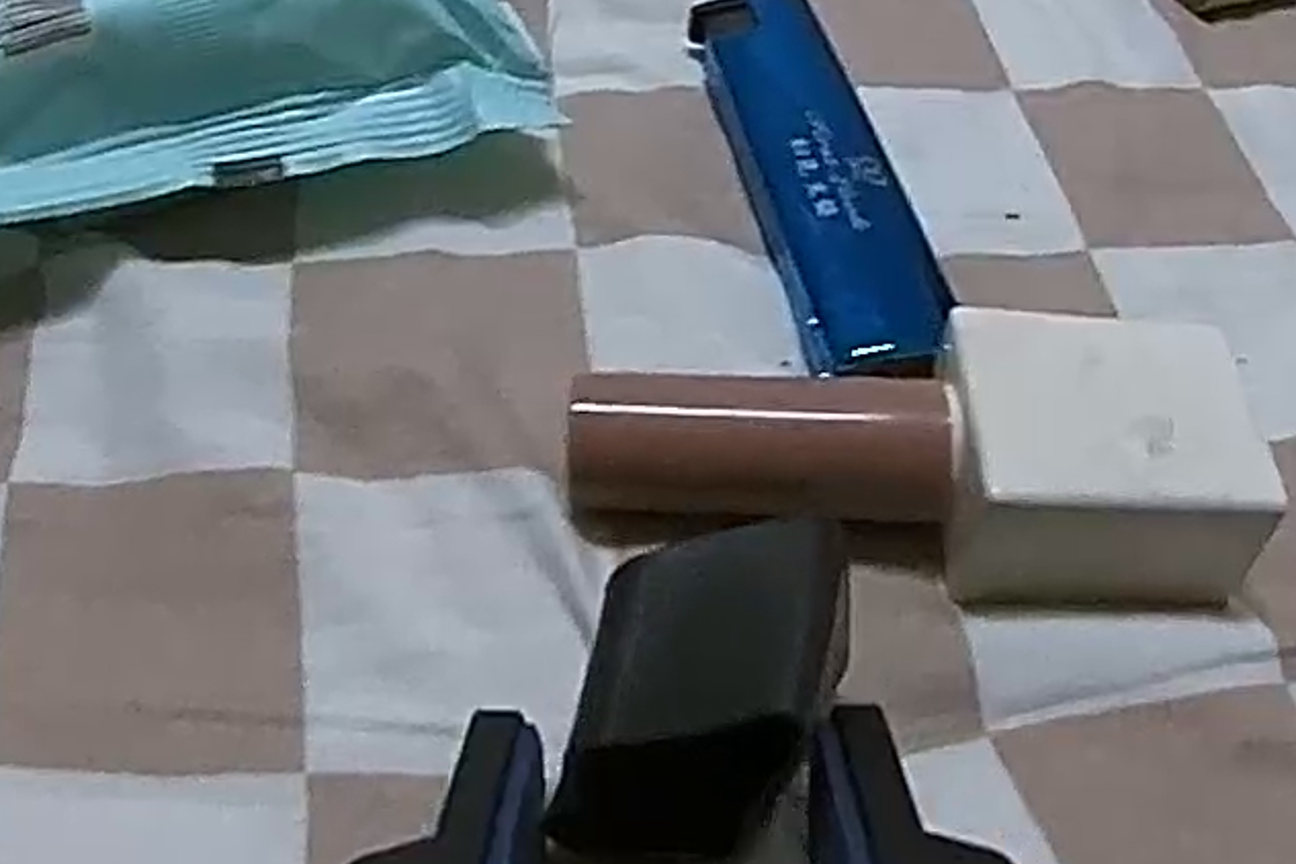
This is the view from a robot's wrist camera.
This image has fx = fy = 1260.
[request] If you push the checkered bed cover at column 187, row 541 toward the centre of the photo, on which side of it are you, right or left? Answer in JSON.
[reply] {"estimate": "left"}
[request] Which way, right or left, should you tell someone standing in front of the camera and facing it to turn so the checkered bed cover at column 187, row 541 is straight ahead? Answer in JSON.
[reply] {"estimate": "right"}
